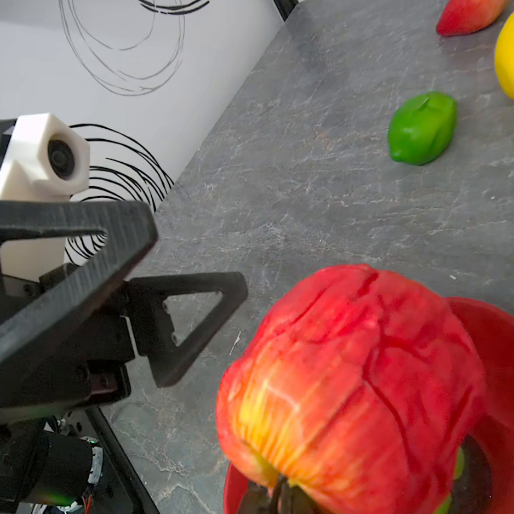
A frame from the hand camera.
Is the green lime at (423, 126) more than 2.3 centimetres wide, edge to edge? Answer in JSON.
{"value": true}
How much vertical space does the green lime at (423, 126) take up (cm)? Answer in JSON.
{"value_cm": 4.6}
